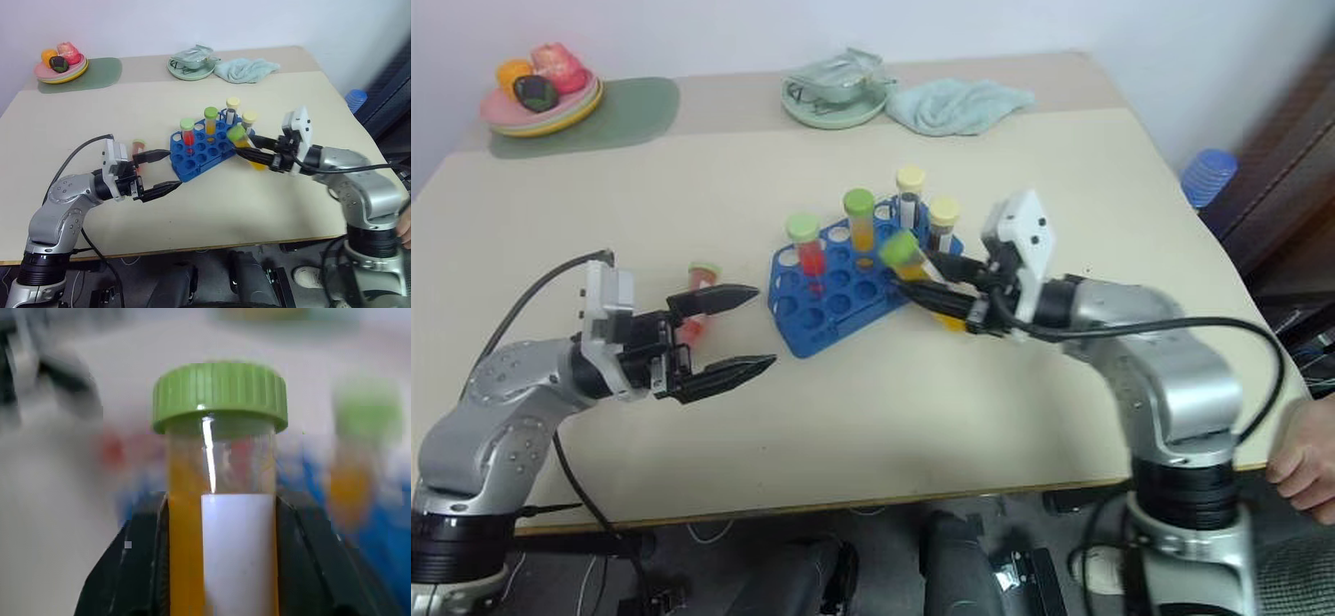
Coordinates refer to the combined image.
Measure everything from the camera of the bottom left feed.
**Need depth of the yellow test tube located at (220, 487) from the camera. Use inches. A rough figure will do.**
3 in from the camera.

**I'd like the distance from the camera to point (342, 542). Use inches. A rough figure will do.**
Somewhere near 3 in.

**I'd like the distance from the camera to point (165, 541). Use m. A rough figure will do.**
Approximately 0.08 m.

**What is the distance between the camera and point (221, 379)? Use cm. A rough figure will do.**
I'd estimate 8 cm.

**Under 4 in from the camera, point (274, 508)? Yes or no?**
Yes

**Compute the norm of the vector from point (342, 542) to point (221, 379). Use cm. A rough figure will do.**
That's roughly 4 cm.

